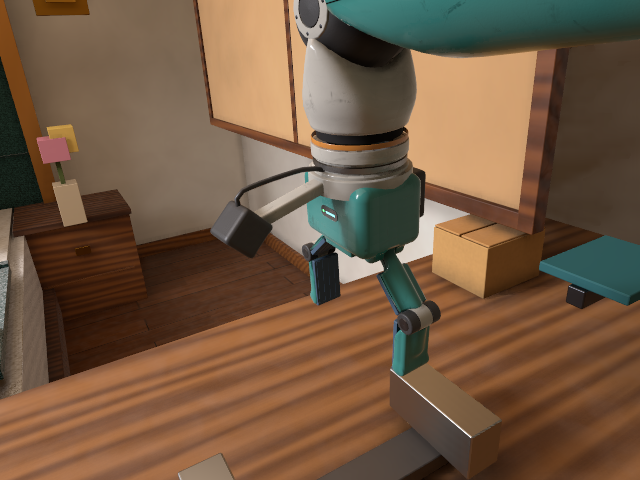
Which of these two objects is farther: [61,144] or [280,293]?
[280,293]

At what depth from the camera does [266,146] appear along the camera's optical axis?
113.02 inches

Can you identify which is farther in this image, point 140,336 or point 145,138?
point 145,138

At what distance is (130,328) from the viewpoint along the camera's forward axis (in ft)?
7.567

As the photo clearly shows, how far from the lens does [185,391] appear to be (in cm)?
59.1

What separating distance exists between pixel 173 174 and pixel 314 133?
115.07 inches

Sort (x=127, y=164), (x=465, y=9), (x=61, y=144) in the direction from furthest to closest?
(x=127, y=164)
(x=61, y=144)
(x=465, y=9)

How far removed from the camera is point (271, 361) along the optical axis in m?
0.638

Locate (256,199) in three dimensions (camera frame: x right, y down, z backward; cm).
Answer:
(-44.2, -28.2, -324.2)

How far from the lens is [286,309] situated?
761 millimetres

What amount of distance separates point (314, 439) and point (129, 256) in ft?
7.217

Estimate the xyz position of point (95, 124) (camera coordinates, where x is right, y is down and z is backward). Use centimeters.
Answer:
(-131.7, -67.8, -273.1)

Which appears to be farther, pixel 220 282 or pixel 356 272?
pixel 220 282

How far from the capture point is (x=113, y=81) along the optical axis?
2710mm

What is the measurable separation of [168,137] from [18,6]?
38.72 inches

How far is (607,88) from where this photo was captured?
108.2cm

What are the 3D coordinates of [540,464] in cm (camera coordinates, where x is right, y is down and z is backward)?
(21.9, 22.3, -46.3)

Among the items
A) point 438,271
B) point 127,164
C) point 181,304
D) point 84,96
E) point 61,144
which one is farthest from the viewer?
point 127,164

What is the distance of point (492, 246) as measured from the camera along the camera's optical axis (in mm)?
726

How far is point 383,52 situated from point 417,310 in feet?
0.516

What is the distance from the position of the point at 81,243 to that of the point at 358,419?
85.88 inches

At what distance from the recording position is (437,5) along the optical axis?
7.49 inches

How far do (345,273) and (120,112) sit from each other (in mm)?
1664
